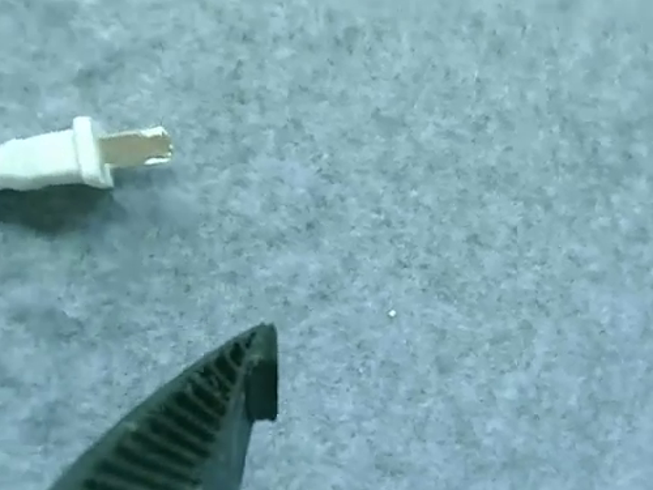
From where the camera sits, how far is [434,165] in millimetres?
174

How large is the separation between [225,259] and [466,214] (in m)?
0.07

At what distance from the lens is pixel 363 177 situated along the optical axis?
6.54 inches

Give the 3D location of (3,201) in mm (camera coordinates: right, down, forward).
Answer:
(-75, -10, 137)

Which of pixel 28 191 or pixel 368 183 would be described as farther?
pixel 368 183

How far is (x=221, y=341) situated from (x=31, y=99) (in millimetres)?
74

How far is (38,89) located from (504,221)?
5.25 inches

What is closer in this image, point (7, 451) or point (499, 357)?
point (7, 451)

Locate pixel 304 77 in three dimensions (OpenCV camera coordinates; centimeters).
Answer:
(-0.6, -4.7, 16.3)

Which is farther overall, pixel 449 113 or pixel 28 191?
pixel 449 113

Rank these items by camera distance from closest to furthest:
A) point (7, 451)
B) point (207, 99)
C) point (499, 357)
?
1. point (7, 451)
2. point (207, 99)
3. point (499, 357)

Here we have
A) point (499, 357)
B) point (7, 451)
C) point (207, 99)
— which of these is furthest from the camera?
point (499, 357)

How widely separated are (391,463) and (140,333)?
75mm

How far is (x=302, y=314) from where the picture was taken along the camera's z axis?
0.16 m

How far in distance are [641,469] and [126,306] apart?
162 millimetres

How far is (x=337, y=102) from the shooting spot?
0.17 m

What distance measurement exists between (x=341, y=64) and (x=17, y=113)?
0.09m

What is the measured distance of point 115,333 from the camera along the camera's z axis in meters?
0.14

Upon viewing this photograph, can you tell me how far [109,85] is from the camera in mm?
146

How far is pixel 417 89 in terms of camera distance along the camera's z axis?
0.17m

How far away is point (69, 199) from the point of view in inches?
5.57

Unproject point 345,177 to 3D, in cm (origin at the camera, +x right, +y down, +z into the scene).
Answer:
(0.5, -1.9, 16.4)

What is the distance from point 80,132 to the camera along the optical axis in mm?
127
